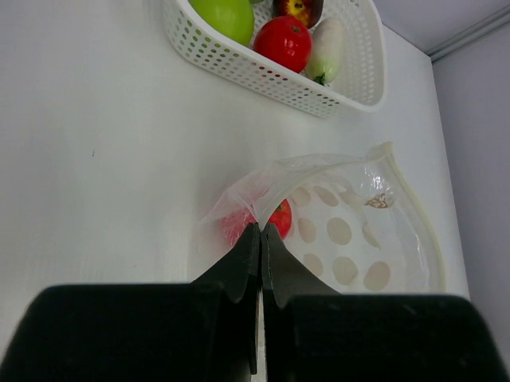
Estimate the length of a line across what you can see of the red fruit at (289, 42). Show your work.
Real span ≈ 7.3 cm
Endpoints: (261, 27), (310, 53)
Span in the image = √((310 - 261)² + (53 - 27)²) = 55 px
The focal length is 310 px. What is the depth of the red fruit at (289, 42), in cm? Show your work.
Distance = focal length · real span / span in the image = 310 · 7.3 / 55 = 41.1 cm
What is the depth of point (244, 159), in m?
0.403
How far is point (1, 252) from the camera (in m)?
0.248
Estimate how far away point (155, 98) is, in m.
0.351
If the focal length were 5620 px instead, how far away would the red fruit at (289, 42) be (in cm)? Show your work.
Distance = focal length · real span / span in the image = 5620 · 7.3 / 55 = 745.9 cm
